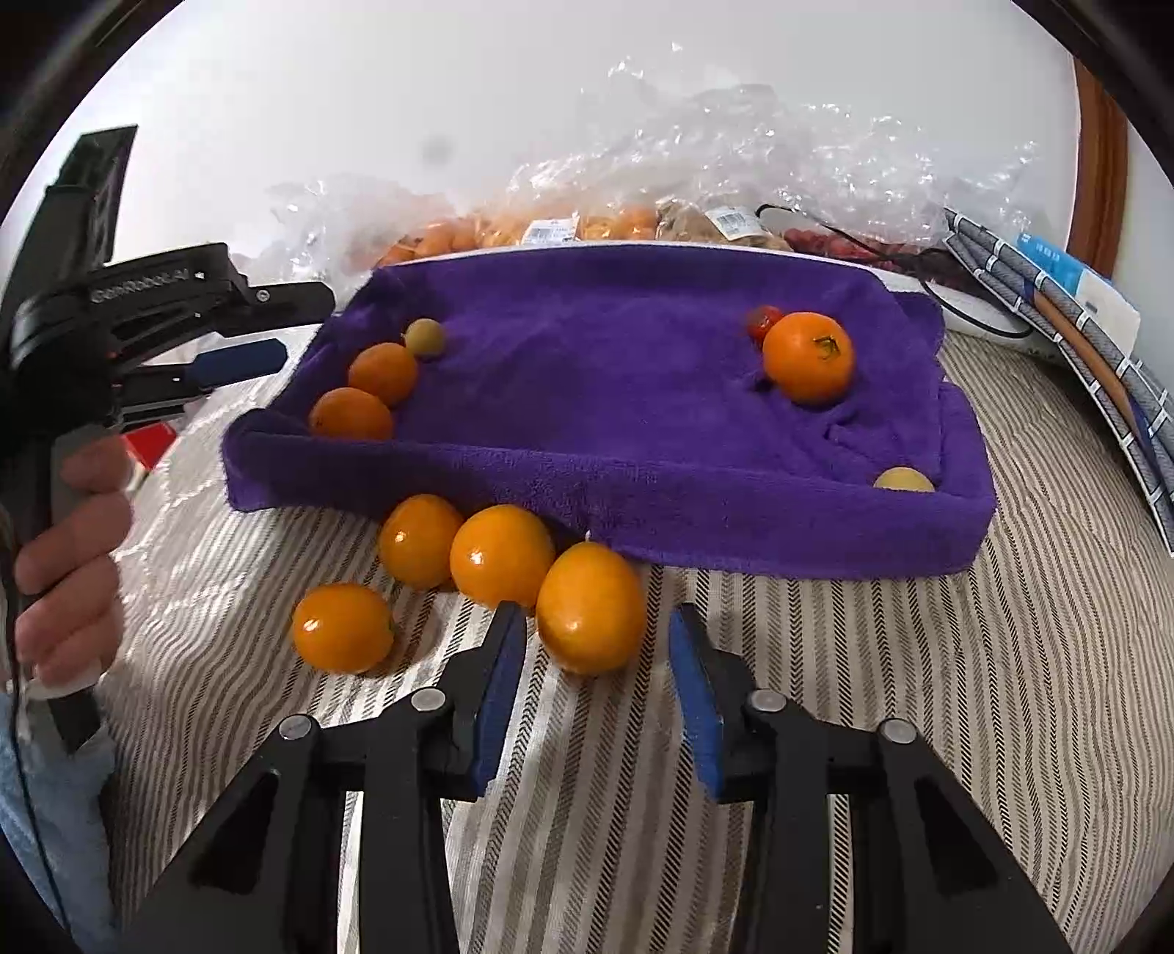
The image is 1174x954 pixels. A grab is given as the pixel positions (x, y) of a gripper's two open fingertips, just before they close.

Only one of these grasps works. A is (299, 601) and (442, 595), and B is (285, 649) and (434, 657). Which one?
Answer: B

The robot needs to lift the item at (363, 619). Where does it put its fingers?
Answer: [[342, 569], [374, 734]]

